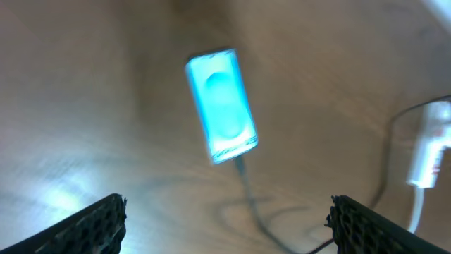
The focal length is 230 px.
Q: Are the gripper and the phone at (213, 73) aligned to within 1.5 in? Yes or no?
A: yes
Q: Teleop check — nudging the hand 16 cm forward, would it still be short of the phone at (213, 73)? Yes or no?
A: yes
